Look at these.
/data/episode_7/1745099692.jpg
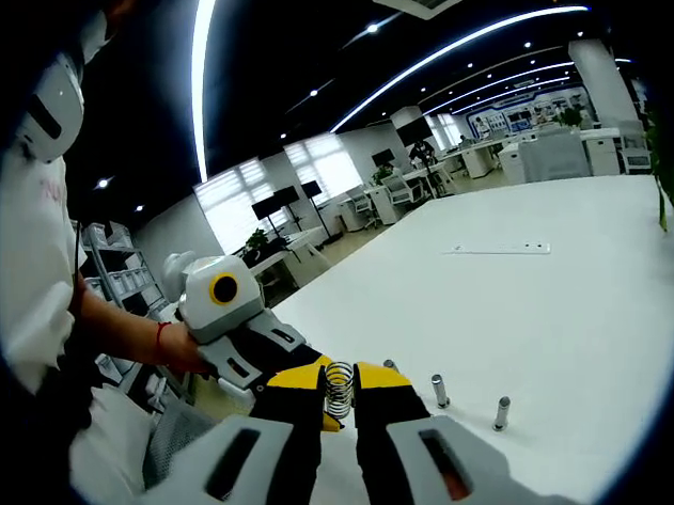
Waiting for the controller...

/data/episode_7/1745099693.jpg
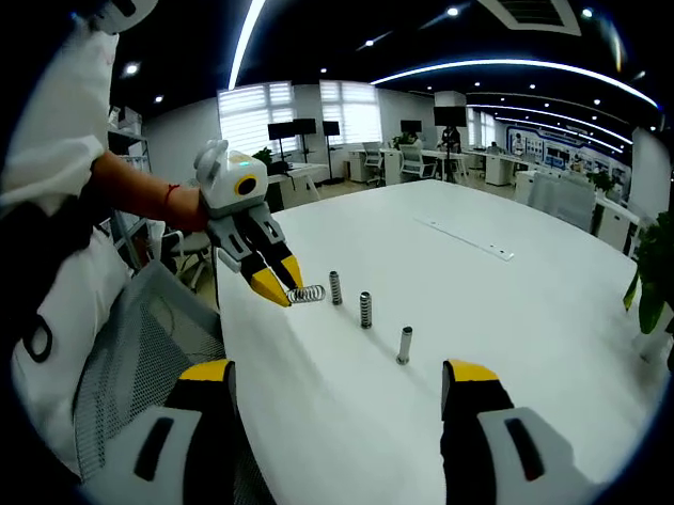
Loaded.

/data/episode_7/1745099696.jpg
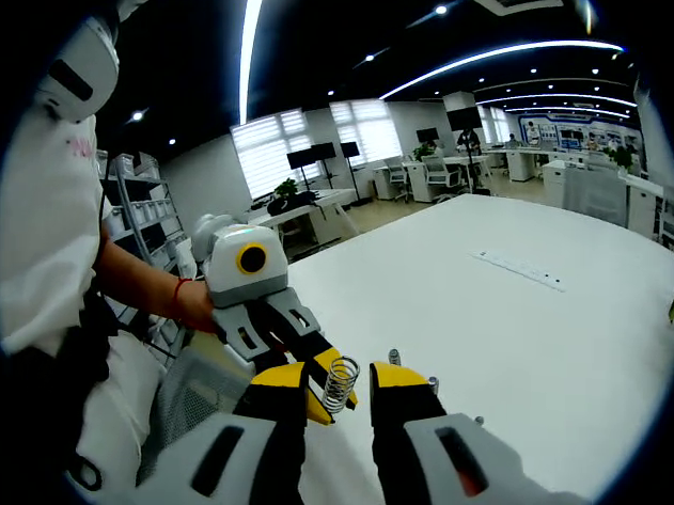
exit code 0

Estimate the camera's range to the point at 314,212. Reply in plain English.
The point at 314,212 sits about 3.02 m away.
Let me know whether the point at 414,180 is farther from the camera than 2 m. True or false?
true
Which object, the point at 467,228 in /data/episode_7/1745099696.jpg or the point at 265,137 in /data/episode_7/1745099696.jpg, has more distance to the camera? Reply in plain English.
The point at 265,137 in /data/episode_7/1745099696.jpg.
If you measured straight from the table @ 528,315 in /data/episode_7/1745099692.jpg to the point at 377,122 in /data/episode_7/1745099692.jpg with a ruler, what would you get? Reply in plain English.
6.96 m
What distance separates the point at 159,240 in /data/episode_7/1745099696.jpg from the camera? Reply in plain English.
I'd say 2.24 m.
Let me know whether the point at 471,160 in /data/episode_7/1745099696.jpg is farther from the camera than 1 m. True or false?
true
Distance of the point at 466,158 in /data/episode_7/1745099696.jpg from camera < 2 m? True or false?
false
